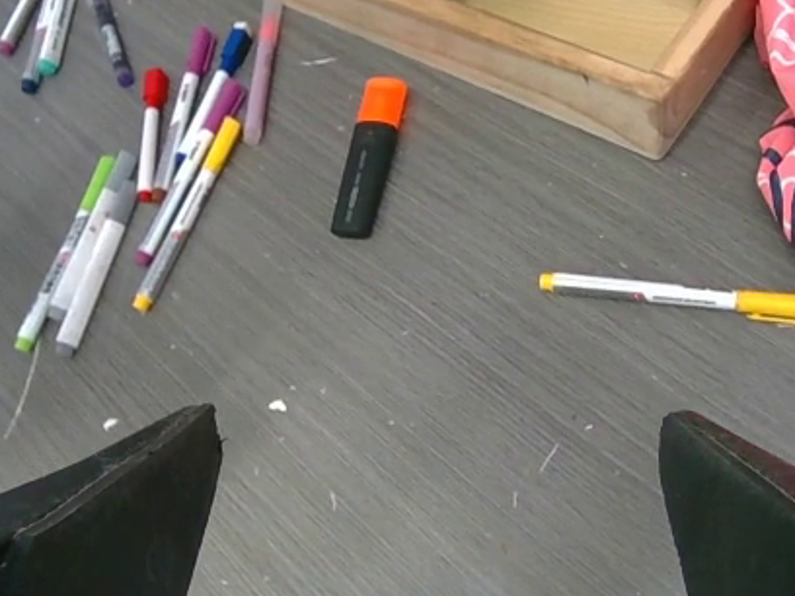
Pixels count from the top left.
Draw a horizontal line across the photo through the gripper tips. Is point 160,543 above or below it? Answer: Point 160,543 appears below the gripper tips in the photo.
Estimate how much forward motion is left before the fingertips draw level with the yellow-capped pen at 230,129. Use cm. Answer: About 33.9 cm.
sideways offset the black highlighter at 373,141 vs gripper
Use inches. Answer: It's 1.7 in to the left.
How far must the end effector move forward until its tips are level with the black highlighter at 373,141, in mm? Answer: 302 mm along the approach axis.
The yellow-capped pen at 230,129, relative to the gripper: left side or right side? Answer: I'd say left.
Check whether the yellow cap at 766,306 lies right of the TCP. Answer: yes
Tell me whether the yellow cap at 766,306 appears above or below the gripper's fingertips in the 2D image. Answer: The yellow cap at 766,306 appears above the gripper's fingertips in the 2D image.
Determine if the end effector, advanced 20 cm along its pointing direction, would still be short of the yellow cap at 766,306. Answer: no
